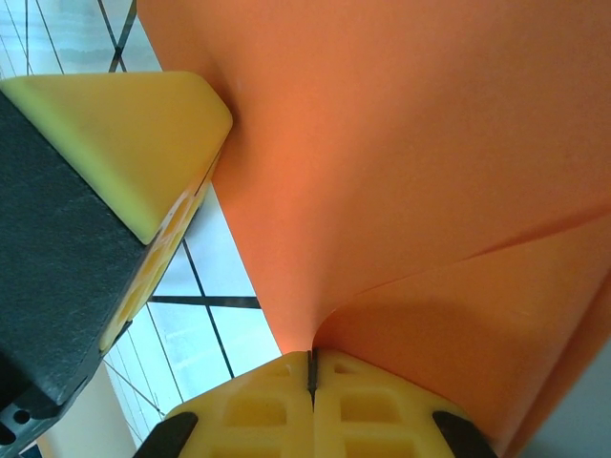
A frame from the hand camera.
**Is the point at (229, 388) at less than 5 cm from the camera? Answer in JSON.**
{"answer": false}

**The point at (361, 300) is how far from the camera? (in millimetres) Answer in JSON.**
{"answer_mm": 78}

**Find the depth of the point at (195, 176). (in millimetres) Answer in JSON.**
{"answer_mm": 78}

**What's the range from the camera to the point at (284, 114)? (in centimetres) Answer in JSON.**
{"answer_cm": 7.9}

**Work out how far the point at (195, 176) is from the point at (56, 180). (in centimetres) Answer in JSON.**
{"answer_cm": 2.5}

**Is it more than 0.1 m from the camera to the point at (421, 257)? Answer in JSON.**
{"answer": false}

